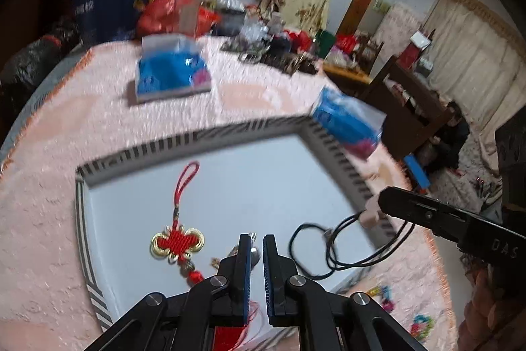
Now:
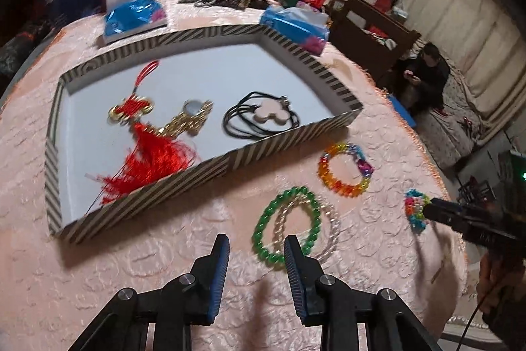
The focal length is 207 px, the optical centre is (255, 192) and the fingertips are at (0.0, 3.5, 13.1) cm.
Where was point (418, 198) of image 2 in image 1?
[423, 324]
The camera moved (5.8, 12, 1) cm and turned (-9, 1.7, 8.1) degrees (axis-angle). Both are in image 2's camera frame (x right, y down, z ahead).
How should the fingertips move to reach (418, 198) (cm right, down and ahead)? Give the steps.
Same point in image 1: (423, 324)
Lens distortion: too large to triangulate
Depth by eye ≈ 20.4 cm
Right of the camera ≈ 20.8 cm
Down from the camera ≈ 0.8 cm
From the fingertips = (right, down, depth) - fingertips = (20.8, 0.8, 20.4) - (0.0, 3.5, 13.1) = (20.8, -2.7, 7.3) cm
If I closed now, would that point be between the fingertips? no
